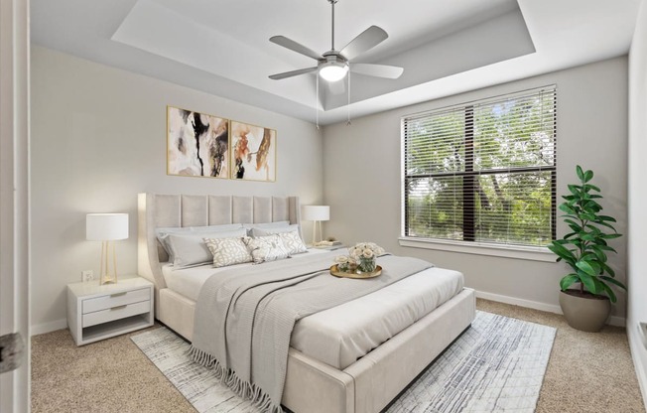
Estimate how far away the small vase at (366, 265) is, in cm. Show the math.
Edges: (358, 265), (376, 265)
Actual size ≈ 15.9 cm
Apparent size = 376 - 358 = 18 px
Focal length ≈ 310 px
Distance = focal length * actual size / apparent size = 310 * 15.9 / 18 = 273.8 cm
